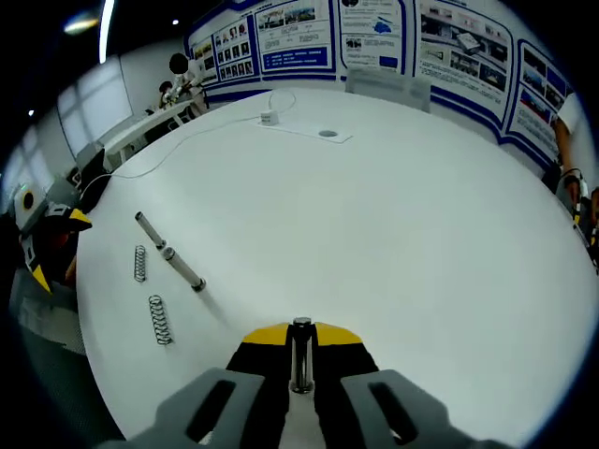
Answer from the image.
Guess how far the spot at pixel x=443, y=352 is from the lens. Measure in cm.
11.6 cm

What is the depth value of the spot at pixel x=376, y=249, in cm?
19.5 cm

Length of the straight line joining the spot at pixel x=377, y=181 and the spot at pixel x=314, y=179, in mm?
95 mm

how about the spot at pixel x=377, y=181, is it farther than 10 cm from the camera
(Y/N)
Y

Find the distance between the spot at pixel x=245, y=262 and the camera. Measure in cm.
19.3 cm

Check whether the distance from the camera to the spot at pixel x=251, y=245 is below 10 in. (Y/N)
Y

